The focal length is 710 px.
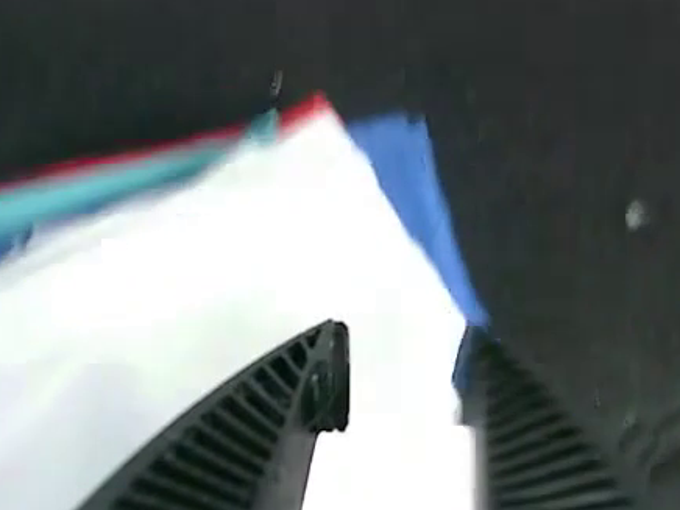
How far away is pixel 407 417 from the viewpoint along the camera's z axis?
21.2cm

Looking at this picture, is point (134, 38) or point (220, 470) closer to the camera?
point (220, 470)

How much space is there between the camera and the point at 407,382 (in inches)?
8.38

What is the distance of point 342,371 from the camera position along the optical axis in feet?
0.403

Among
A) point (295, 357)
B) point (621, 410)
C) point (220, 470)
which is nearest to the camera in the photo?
point (220, 470)

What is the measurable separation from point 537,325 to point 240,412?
0.475 feet

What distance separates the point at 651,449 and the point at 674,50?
0.143 m

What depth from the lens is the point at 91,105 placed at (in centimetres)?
22.5

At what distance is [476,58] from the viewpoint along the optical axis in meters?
0.246

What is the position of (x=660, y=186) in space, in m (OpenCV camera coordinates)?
(0.112, -0.024, 0.243)

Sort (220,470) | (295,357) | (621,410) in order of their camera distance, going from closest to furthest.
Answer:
(220,470), (295,357), (621,410)

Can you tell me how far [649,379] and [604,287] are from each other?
0.032 meters

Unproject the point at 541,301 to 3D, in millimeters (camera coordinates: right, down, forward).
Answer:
(66, 15, 229)

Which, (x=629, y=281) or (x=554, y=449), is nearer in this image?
(x=554, y=449)

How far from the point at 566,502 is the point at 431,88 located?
0.584 ft

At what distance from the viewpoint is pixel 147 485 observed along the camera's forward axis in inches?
3.59

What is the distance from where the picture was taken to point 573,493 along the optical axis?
8.8 centimetres

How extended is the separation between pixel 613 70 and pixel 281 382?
195mm

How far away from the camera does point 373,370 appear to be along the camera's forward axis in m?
0.212

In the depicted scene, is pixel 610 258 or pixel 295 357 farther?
pixel 610 258

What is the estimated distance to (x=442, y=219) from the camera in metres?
0.231

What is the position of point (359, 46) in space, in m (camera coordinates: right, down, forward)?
(0.007, -0.072, 0.241)

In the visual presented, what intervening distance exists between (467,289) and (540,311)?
0.083 ft
